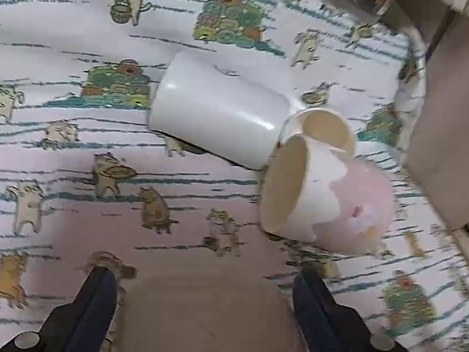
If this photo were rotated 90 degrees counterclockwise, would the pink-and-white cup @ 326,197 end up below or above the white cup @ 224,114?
above

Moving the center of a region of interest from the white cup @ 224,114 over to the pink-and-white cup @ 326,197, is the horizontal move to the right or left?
right

